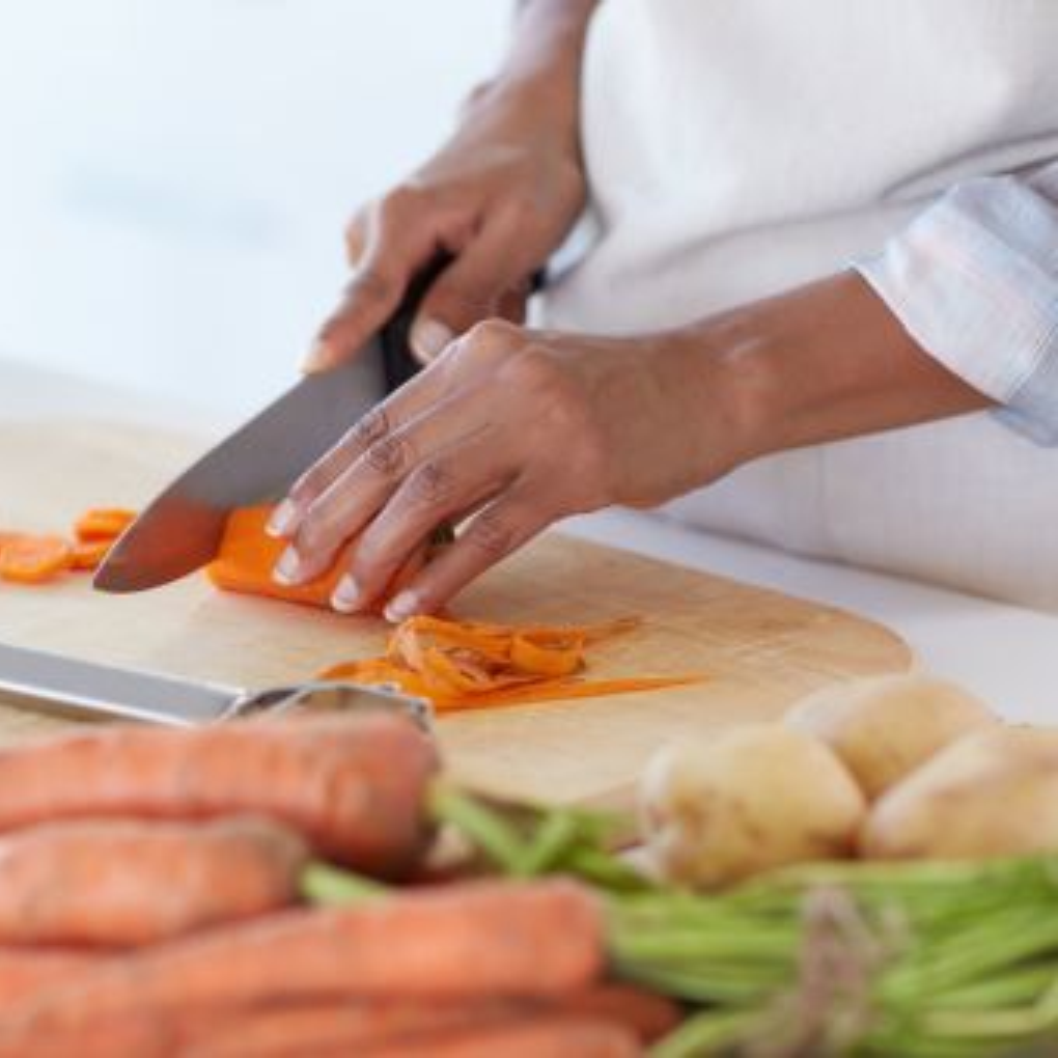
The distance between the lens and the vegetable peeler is 1.31 m.
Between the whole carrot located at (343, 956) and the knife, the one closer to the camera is the whole carrot.
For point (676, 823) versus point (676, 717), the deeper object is point (676, 717).
